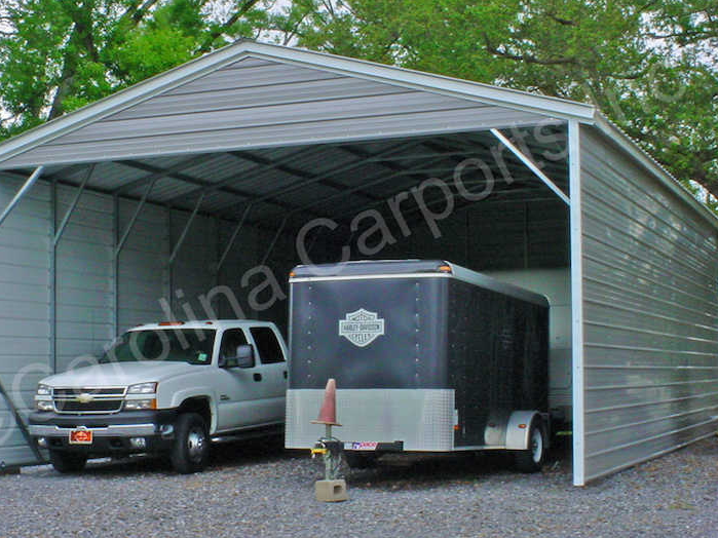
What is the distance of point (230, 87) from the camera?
12720 mm

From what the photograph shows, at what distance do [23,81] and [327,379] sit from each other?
1707 centimetres

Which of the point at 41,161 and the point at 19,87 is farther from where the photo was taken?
the point at 19,87

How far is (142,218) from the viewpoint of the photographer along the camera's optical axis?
16.2 meters

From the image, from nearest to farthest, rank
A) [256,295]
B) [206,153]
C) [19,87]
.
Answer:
[206,153] → [256,295] → [19,87]

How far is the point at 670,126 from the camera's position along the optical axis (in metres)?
26.4

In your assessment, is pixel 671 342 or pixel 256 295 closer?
pixel 671 342

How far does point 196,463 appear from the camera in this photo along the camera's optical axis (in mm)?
12892

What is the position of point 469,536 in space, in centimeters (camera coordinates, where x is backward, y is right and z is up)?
(-827, 92, -221)

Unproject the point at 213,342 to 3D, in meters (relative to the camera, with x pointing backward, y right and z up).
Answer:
(-13.80, -2.01, -1.01)

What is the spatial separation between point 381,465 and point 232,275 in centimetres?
593

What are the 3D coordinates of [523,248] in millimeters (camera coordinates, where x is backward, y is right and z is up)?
(-22008, 3595, 437)

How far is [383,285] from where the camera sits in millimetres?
11325

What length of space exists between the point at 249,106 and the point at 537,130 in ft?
11.9

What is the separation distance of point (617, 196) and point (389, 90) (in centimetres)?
334

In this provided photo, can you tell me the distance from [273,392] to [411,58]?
61.2ft

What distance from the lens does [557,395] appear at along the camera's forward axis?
15.5 metres

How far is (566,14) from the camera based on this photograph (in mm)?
27366

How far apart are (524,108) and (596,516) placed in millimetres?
4640

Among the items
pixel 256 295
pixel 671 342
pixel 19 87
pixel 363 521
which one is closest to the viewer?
pixel 363 521

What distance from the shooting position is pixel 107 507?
385 inches

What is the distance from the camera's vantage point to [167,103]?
12.9m

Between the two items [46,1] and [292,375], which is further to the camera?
[46,1]
